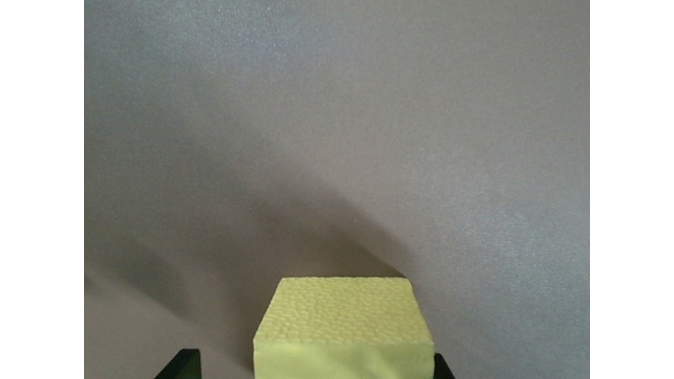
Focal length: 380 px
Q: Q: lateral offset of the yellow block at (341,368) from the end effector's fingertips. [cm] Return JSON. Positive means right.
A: {"right_cm": 1.2}
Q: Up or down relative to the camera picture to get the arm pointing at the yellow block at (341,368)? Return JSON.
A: {"estimate": "up"}
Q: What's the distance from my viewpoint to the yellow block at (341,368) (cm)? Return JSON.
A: {"estimate_cm": 12.4}
